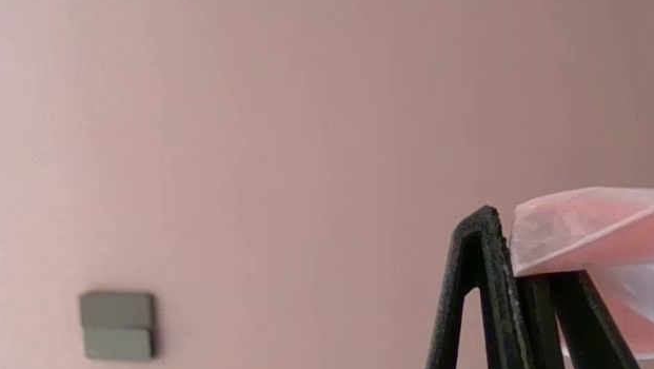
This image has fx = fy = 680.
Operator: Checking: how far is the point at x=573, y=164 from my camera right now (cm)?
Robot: I'd say 75.1 cm.
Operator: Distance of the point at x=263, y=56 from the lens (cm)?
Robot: The camera is 82.0 cm from the point at x=263, y=56.
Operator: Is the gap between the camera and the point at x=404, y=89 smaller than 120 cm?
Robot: yes
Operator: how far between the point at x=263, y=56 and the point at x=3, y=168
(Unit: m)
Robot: About 0.350 m, straight-line.
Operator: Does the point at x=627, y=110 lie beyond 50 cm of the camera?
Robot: yes
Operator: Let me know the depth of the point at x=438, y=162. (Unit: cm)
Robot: It's roughly 78.5 cm from the lens.
